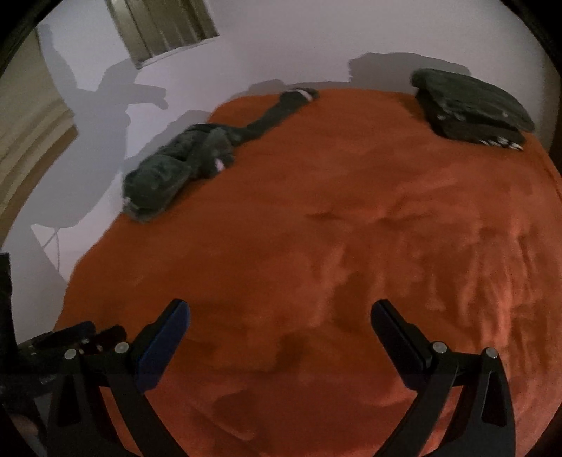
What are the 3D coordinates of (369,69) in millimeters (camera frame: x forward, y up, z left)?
(715, 779, -418)

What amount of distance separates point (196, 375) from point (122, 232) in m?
0.523

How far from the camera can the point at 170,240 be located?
444 millimetres

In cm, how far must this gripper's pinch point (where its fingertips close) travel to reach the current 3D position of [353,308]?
17.5

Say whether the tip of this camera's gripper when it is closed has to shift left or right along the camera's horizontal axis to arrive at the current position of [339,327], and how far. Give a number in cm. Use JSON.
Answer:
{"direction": "right", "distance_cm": 7.5}

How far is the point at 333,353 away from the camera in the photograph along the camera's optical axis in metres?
0.234

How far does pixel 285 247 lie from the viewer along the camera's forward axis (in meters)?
0.348

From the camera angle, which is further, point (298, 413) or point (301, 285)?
point (301, 285)

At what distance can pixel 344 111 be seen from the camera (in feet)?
1.905

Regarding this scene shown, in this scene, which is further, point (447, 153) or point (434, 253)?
point (447, 153)

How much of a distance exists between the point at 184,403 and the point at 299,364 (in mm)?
187

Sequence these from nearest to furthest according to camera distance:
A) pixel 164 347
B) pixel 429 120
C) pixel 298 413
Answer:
1. pixel 164 347
2. pixel 298 413
3. pixel 429 120

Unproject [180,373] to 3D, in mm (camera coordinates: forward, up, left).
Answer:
(259, -211, 154)

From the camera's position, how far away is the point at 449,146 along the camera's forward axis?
1.243 feet

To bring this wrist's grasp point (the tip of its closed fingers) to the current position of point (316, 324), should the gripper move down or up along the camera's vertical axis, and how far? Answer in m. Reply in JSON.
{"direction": "down", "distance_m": 0.080}

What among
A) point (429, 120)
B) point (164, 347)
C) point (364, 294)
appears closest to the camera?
point (164, 347)

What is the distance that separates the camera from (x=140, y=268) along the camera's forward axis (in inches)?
16.61

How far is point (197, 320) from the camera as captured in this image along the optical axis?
30.8 centimetres

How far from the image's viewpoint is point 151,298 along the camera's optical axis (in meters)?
0.361

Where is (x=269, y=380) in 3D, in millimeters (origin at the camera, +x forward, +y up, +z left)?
(231, -184, 12)

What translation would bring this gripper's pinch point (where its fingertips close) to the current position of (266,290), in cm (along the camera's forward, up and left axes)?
(18.3, -4.3, 2.1)

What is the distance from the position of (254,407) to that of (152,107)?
1.009 m

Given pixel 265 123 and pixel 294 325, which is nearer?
pixel 294 325

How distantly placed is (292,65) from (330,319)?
115.9 centimetres

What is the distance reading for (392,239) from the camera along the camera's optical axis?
301 mm

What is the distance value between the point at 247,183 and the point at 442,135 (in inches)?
21.23

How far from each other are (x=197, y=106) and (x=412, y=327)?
113.2 centimetres
